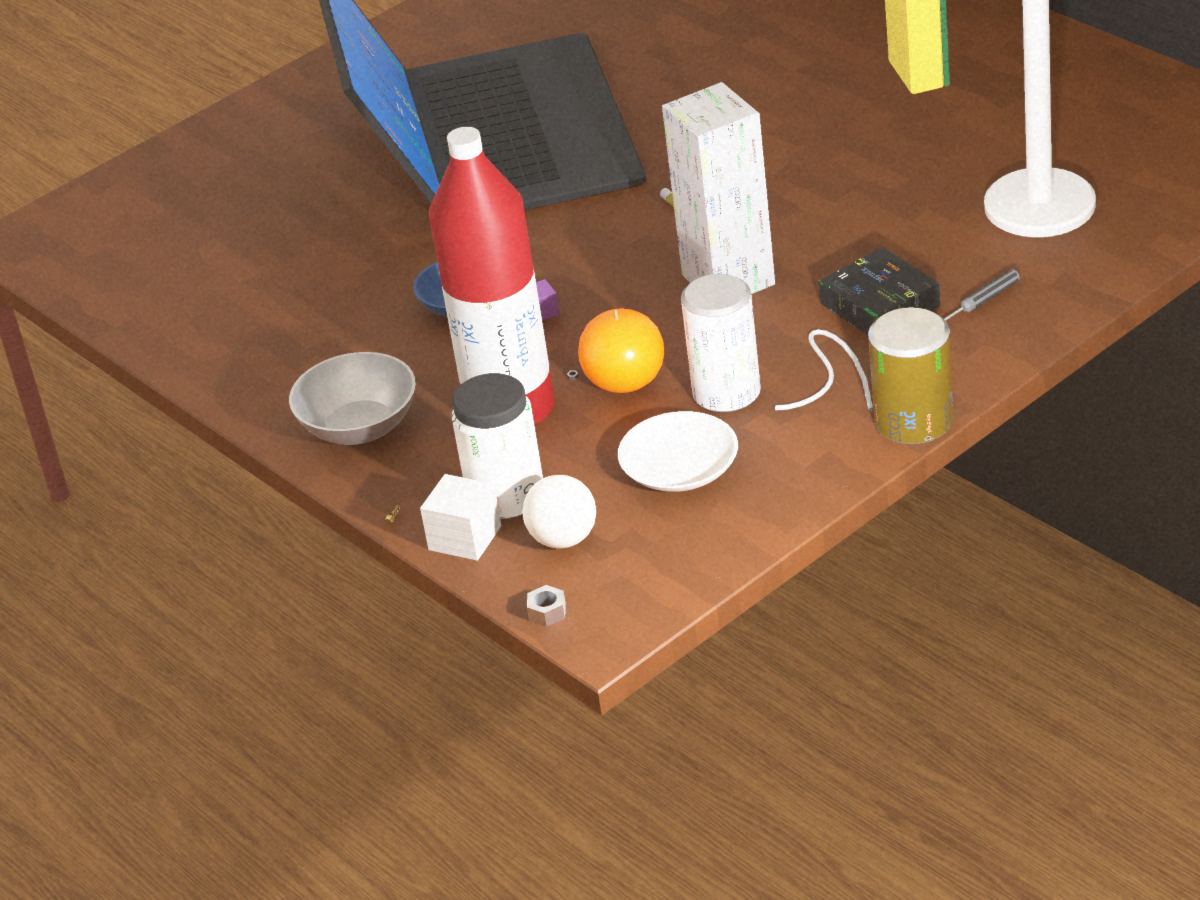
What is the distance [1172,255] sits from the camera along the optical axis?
2799 mm

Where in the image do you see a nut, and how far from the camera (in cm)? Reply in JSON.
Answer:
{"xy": [545, 599], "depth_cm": 249.6}

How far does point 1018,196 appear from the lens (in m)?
2.88

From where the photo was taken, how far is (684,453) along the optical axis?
263.8 cm

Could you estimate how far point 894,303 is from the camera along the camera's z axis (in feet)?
8.99

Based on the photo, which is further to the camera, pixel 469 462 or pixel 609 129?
pixel 609 129

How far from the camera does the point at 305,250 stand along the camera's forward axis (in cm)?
298.4

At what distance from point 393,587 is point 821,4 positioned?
1008 millimetres

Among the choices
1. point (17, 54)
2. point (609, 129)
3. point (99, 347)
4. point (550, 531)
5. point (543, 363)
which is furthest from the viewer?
point (17, 54)

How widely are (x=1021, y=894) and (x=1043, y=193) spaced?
843 mm

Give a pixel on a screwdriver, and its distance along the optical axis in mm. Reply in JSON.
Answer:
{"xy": [987, 292], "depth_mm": 2765}

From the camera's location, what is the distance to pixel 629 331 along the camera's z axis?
2.68 m

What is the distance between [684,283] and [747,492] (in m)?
0.34

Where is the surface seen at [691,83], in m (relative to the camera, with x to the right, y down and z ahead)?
(0.103, -0.413, 3.155)

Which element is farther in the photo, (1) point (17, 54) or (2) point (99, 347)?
(1) point (17, 54)

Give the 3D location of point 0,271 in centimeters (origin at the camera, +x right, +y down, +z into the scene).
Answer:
(-64.6, -19.2, 302.0)

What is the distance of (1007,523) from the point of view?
370.2 cm

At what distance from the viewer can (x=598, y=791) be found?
3.41 metres

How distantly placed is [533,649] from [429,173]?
0.73 metres
